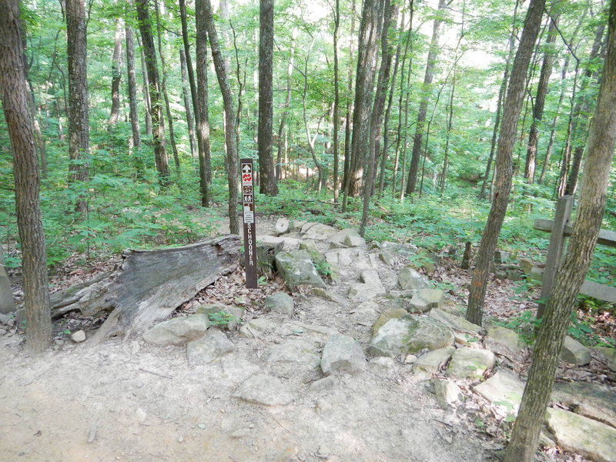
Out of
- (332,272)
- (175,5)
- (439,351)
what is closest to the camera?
(439,351)

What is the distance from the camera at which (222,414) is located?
9.87 feet

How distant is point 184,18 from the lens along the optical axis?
8.62m

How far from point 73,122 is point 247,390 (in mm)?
6890

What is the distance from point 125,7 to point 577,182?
16930mm

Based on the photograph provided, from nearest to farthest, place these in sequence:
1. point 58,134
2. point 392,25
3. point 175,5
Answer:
point 175,5 < point 392,25 < point 58,134

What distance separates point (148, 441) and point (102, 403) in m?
0.68

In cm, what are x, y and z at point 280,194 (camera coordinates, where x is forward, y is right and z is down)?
(1242, -100, -134)

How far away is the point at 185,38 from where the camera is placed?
8.76 m

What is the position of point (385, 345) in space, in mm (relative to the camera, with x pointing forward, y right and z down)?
(3949, 902, 1333)

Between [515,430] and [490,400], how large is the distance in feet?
2.55

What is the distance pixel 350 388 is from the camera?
3361 millimetres

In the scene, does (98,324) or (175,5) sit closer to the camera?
(98,324)

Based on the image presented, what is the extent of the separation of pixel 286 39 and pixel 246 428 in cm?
1846

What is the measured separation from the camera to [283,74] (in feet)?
76.4

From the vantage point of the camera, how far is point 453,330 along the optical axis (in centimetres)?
427

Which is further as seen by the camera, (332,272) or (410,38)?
(410,38)

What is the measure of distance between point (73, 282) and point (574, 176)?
49.8ft

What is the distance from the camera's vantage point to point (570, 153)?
13.2m

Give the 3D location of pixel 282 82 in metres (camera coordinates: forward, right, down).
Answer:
(26.48, -1.96, -11.65)

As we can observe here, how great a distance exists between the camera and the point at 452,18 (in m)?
12.7

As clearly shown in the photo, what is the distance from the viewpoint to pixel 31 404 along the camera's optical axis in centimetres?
297

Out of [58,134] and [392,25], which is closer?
[392,25]
